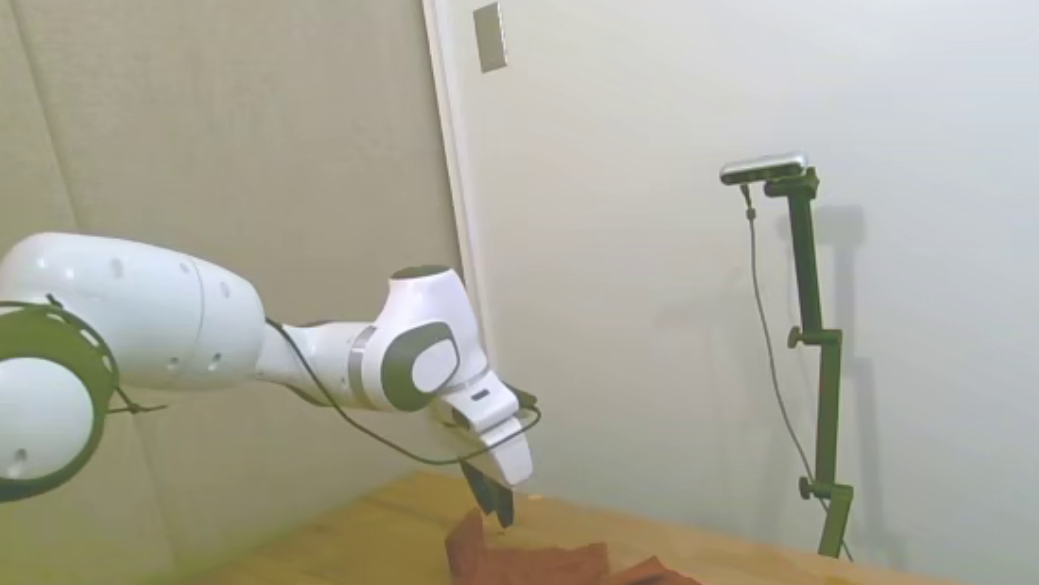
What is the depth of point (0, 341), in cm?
40.3
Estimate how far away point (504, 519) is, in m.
0.94
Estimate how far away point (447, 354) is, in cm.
78.0
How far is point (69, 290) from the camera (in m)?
0.48
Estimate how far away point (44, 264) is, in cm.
47.6
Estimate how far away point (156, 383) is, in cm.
55.7
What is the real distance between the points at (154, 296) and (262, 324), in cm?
9.6
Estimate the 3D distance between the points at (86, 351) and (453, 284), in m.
0.42
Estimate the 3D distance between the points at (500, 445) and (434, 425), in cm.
17.2
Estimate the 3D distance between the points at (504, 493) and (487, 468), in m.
0.06
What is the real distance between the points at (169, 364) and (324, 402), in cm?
27.1
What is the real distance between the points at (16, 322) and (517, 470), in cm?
51.7
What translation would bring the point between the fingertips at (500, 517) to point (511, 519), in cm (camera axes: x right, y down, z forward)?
1.5, -0.1, -2.1
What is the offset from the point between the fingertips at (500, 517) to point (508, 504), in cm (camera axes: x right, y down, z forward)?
1.1, -2.3, -3.7
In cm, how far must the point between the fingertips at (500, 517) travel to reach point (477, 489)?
4.9
